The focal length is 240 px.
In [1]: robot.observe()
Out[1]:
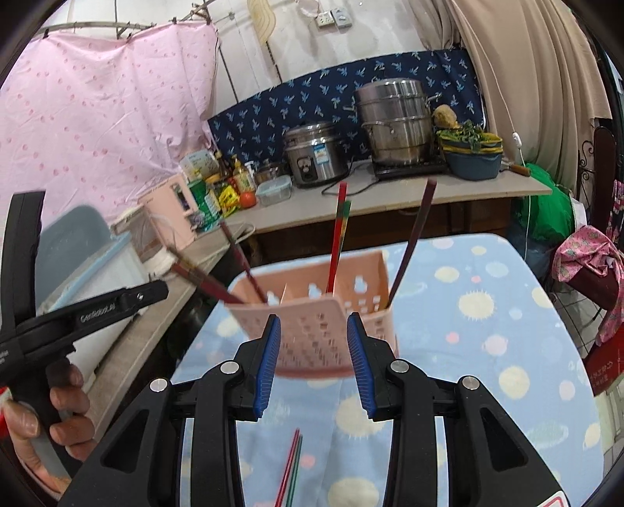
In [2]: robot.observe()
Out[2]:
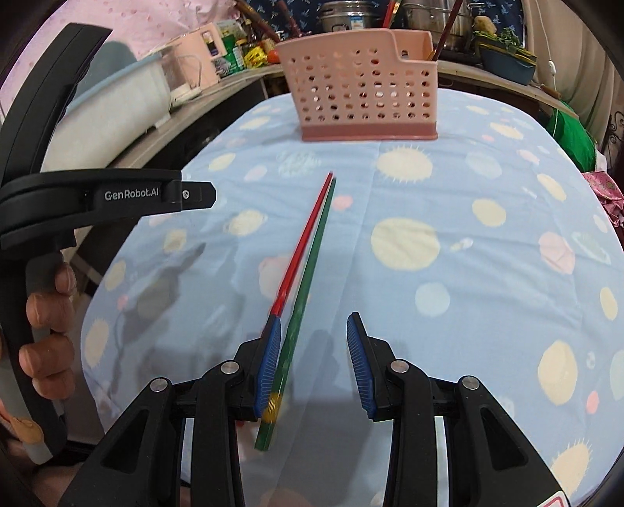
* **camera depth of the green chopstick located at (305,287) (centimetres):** 17.3
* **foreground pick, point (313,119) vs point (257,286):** point (257,286)
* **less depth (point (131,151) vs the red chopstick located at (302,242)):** red chopstick located at (302,242)
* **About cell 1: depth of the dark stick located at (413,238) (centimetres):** 18.8
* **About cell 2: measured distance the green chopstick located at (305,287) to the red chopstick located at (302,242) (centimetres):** 4.2
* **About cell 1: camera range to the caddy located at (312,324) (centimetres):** 25.0
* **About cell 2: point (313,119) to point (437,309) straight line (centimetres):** 26.6
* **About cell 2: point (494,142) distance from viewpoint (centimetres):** 23.4
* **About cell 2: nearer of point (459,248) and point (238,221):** point (459,248)
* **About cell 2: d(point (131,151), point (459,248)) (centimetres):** 56.4
